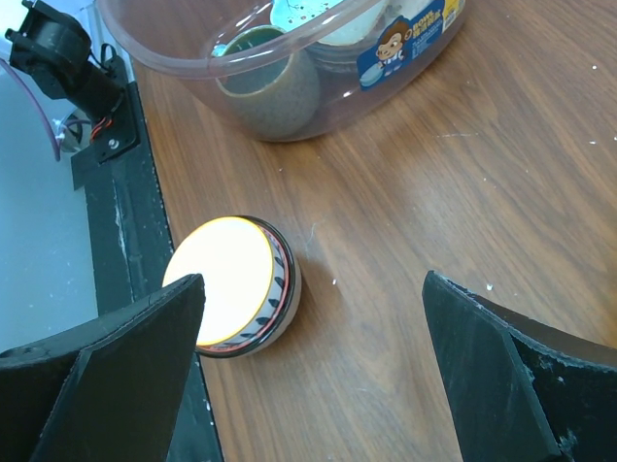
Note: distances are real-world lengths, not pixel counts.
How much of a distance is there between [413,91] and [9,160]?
63.9 cm

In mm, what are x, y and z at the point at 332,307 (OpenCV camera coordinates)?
(24, 74, 369)

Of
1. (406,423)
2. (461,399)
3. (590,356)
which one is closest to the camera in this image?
(590,356)

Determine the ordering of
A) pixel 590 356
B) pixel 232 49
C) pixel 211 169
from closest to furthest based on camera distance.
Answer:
1. pixel 590 356
2. pixel 232 49
3. pixel 211 169

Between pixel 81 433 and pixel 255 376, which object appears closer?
pixel 81 433

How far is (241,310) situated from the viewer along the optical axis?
0.979 ft

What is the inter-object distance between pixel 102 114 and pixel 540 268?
1.931ft

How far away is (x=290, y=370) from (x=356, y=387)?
0.065m

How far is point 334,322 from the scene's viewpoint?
1.189ft

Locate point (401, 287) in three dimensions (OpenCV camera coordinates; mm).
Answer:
(87, 53, 354)

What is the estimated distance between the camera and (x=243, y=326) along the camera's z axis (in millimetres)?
292

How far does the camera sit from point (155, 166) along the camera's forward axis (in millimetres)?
518

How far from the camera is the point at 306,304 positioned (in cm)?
37.8

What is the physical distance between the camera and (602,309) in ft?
0.966

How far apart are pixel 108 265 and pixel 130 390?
17.19 inches

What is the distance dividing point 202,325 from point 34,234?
0.391 metres

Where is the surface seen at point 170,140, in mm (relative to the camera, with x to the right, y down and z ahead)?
(-189, -124, 526)

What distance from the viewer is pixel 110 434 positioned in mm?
82

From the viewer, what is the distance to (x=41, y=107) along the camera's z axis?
2.105ft

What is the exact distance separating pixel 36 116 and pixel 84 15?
224mm

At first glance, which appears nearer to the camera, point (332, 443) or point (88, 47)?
point (332, 443)

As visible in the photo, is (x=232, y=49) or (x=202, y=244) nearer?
(x=202, y=244)

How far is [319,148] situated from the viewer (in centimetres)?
44.1
